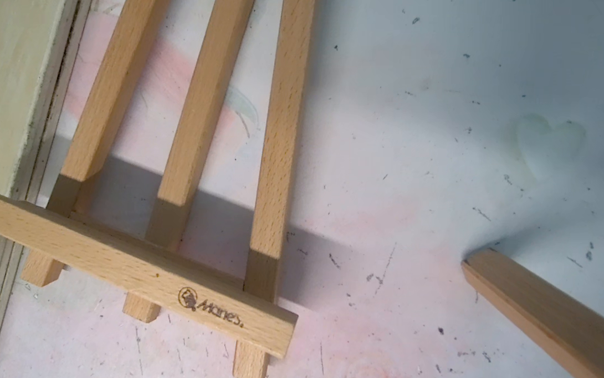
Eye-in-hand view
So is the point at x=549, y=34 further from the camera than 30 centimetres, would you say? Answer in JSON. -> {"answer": false}
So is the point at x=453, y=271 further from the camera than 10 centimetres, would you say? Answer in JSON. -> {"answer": true}
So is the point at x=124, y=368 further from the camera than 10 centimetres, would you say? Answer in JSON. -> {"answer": true}
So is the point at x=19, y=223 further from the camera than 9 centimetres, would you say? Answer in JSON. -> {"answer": true}
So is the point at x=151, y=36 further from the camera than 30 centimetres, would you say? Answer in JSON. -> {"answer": false}
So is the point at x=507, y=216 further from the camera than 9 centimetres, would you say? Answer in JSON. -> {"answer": true}
